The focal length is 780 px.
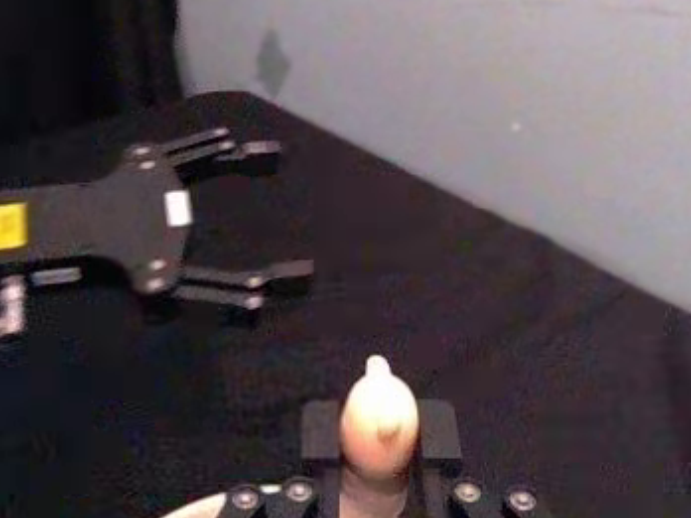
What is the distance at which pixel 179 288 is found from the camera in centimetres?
33.2

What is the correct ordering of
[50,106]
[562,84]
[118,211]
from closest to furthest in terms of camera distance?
[118,211] < [562,84] < [50,106]

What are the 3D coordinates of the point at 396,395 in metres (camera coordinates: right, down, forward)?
(0.010, 0.026, 0.152)

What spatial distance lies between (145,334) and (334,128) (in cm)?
32.4

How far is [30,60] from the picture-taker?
89.7cm

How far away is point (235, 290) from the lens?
334 millimetres

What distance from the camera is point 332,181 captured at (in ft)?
2.161

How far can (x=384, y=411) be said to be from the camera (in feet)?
0.491

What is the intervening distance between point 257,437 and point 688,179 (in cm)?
28.6

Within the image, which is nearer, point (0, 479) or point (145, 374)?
point (0, 479)

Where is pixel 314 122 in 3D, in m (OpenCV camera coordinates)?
(-0.030, -0.136, 0.764)

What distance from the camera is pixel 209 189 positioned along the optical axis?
26.14 inches

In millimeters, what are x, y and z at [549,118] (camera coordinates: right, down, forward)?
(138, -96, 523)

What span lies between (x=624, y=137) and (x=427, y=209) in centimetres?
17.2

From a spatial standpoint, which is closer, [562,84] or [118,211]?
[118,211]

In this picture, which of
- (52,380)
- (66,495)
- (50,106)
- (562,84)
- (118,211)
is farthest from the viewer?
(50,106)

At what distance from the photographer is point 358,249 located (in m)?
0.566

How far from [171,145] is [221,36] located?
0.525m

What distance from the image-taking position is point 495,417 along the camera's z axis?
0.418 m

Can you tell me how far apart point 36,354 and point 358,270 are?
0.212m

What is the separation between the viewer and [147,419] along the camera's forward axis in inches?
16.99

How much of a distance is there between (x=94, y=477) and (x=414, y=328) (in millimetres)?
199

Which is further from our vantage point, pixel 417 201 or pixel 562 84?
pixel 417 201
